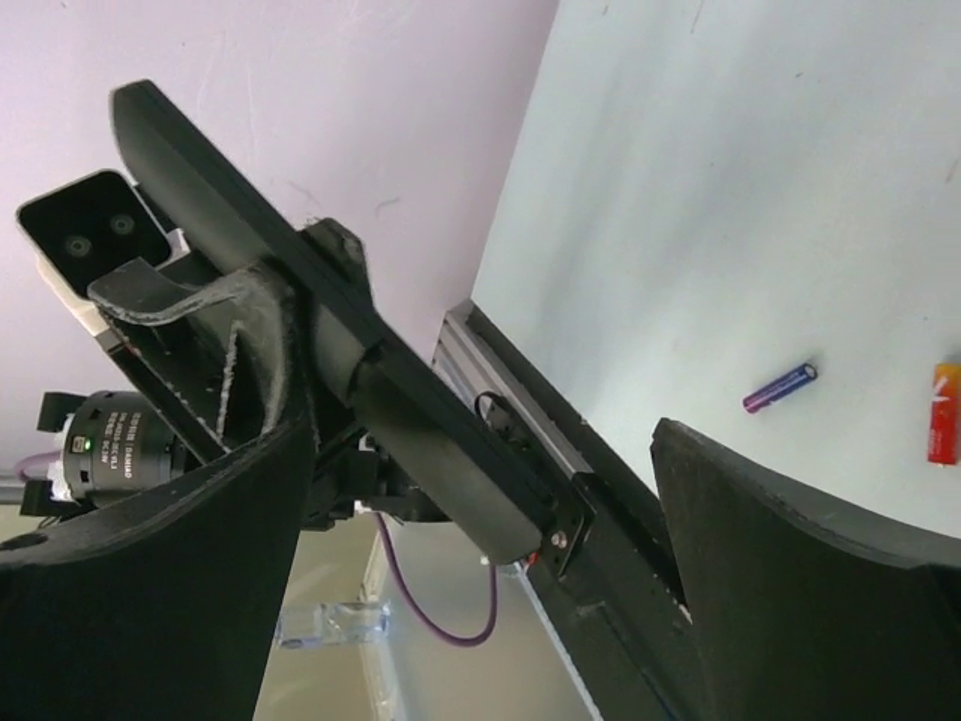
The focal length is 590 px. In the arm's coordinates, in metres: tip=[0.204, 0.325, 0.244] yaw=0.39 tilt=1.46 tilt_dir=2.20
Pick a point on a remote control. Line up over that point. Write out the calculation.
Remote control: at (422, 422)
Spot straight below the gripper: (482, 430)
Error right in the image ≈ 0.011 m (as if seen from straight overhead; perspective puts the point's pixel left of the landing spot)
Error up in the image ≈ -0.004 m
Image right, in the arm's axes = (cos(yaw), sin(yaw)) = (cos(0.39), sin(0.39)) = (0.925, 0.380)
Image up, in the arm's axes = (-sin(yaw), cos(yaw)) = (-0.380, 0.925)
Move = error right · image right + error up · image up = 0.011 · (0.925, 0.380) + (-0.004) · (-0.380, 0.925) = (0.012, 0.000) m
New position = tip + move = (0.204, 0.325) + (0.012, 0.000) = (0.216, 0.325) m
Length of the move = √(0.012² + 0.000²) = 0.012 m
Lined up before moving (within 0.02 m)? 0.012 < 0.02, so yes
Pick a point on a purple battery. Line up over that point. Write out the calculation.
Purple battery: at (780, 388)
Spot straight below the gripper: (482, 430)
Error right in the image ≈ -0.067 m (as if seen from straight overhead; perspective puts the point's pixel right of the landing spot)
Error up in the image ≈ 0.072 m
Image right, in the arm's axes = (cos(yaw), sin(yaw)) = (cos(0.39), sin(0.39)) = (0.925, 0.380)
Image up, in the arm's axes = (-sin(yaw), cos(yaw)) = (-0.380, 0.925)
Move = error right · image right + error up · image up = -0.067 · (0.925, 0.380) + 0.072 · (-0.380, 0.925) = (-0.089, 0.041) m
New position = tip + move = (0.204, 0.325) + (-0.089, 0.041) = (0.115, 0.366) m
Length of the move = √((-0.089)² + 0.041²) = 0.098 m
Lined up before moving (within 0.02 m)? 0.098 ≥ 0.02, so no
